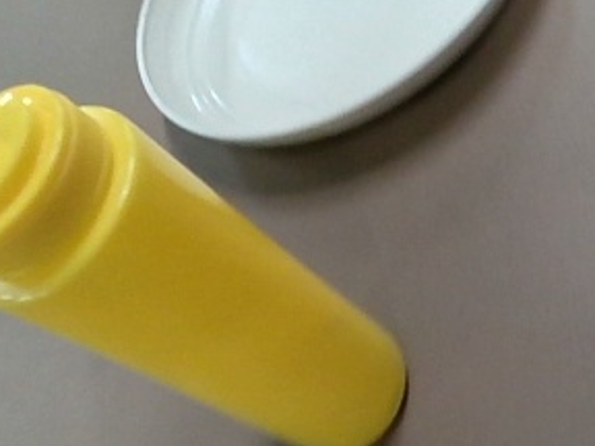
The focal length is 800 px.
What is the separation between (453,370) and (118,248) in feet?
0.441

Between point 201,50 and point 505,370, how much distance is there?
220mm

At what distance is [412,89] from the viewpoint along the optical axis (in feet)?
1.009

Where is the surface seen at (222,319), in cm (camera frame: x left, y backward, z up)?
(1.7, -19.0, -2.3)

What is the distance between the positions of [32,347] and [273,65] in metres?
0.168

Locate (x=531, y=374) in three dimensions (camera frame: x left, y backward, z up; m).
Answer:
(-0.073, -0.241, -0.047)

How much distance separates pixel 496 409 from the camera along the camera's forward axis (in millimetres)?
243

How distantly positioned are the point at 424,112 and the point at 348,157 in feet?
0.117

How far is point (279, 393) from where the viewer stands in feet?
0.721

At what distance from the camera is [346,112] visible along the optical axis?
301 millimetres

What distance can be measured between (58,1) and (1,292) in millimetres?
380

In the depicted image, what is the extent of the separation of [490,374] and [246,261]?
0.331ft

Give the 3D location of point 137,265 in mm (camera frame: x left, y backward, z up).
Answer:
(32, -167, -9)

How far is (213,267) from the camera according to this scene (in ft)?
0.599

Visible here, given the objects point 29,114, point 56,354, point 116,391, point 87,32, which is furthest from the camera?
point 87,32

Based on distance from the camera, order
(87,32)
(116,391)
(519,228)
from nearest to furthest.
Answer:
(519,228), (116,391), (87,32)

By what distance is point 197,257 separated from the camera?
0.178 meters

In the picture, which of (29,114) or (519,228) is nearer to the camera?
(29,114)

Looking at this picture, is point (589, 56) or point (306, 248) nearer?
point (589, 56)

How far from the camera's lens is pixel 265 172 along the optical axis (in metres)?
0.345

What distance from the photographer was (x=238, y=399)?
218 mm

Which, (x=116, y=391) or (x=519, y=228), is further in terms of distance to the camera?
(x=116, y=391)

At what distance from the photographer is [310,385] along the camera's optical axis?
22.4cm
